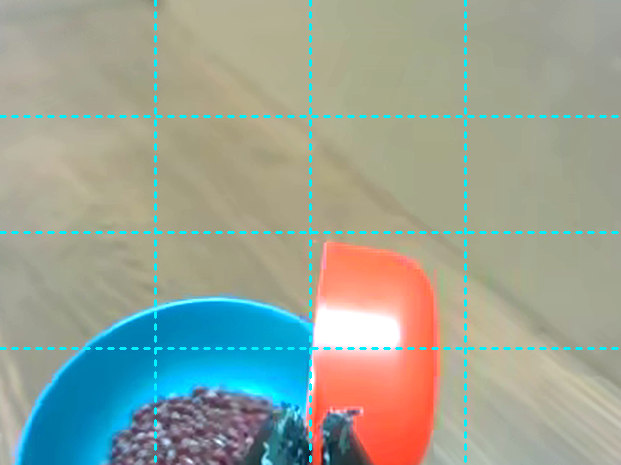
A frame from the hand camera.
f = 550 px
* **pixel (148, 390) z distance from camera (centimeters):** 33.3
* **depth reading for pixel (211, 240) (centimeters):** 51.4
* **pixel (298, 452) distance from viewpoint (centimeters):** 7.7
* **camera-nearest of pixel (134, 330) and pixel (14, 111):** pixel (134, 330)
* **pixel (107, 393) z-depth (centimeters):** 31.1
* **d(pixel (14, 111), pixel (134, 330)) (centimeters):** 46.9
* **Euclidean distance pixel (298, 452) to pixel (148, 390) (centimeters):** 28.2
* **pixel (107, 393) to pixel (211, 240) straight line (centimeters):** 22.1
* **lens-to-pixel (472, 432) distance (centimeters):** 38.4
